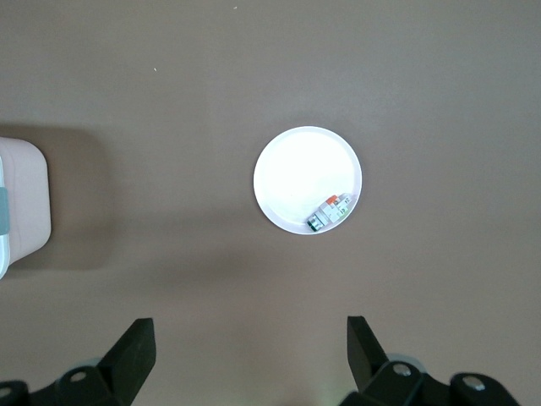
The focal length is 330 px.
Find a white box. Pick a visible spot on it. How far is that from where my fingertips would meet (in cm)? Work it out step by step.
Where the fingertips would meet: pixel (250, 323), depth ≈ 16.4 cm
White box: pixel (25, 219), depth ≈ 50.4 cm
Forward = object depth − fingertip depth = 50.4 − 16.4 = 34.0 cm
Right of the fingertips ≈ -37.3 cm
Down from the fingertips ≈ -3.6 cm
Total distance = √(forward² + right² + down²) = √(34.0² + (-37.3)² + (-3.6)²) = 50.6 cm
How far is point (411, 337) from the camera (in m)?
0.617
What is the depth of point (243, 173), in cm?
57.3
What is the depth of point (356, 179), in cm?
56.7
